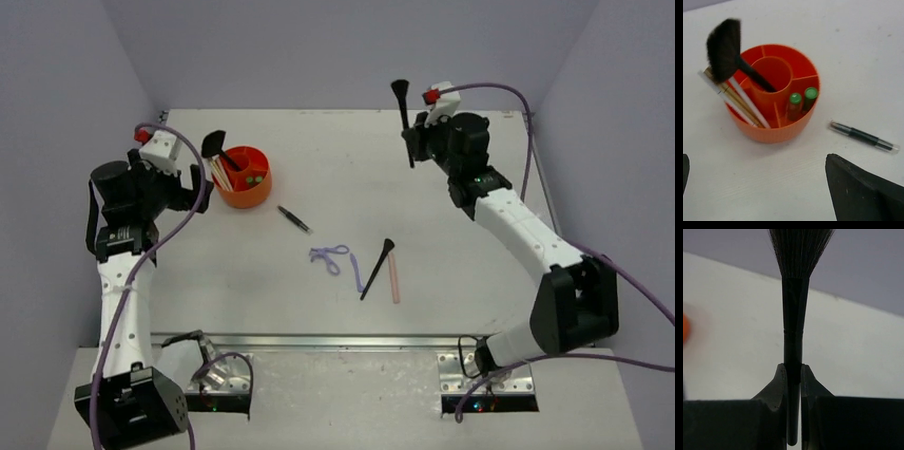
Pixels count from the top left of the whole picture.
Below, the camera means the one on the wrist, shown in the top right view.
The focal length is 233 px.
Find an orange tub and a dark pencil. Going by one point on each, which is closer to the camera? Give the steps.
Orange tub: at (773, 129), depth: about 32.4 cm
Dark pencil: at (865, 137), depth: about 39.8 cm
Comparison: 32.4 < 39.8
Closer to the camera: orange tub
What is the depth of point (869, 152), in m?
0.401
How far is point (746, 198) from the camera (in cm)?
38.5
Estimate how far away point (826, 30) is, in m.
0.497
